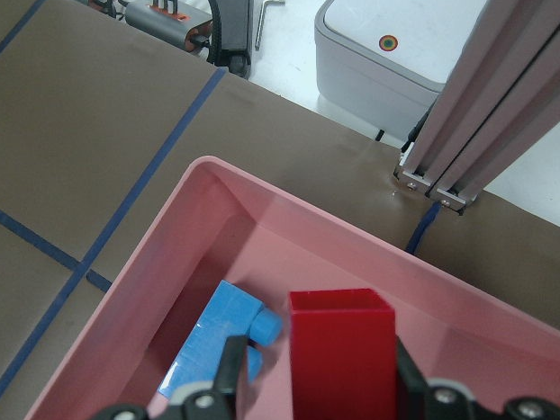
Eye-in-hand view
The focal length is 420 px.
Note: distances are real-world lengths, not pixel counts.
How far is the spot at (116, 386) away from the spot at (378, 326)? 28.2cm.
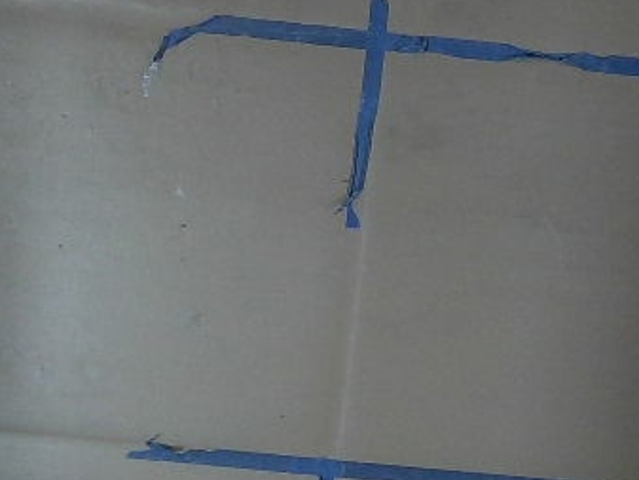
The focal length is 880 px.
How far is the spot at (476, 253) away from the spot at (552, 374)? 8.3cm.
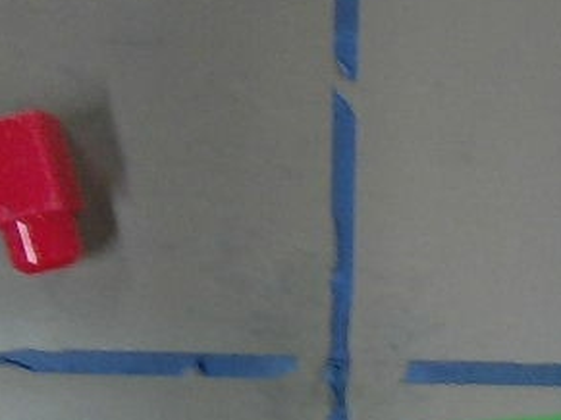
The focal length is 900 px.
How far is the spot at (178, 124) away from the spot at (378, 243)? 9.5cm.
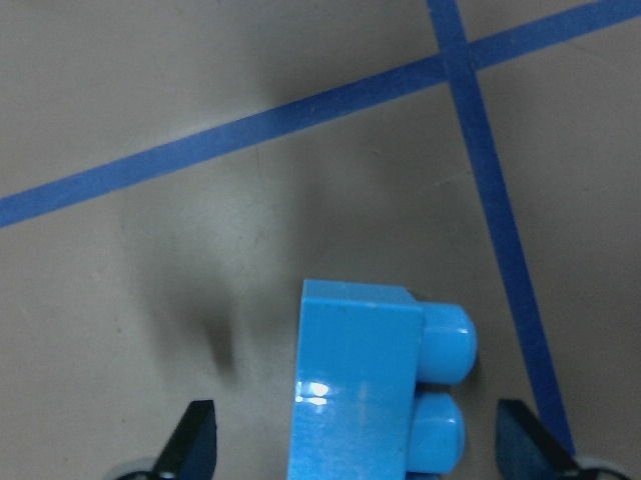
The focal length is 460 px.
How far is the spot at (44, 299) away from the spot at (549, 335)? 18.9cm.
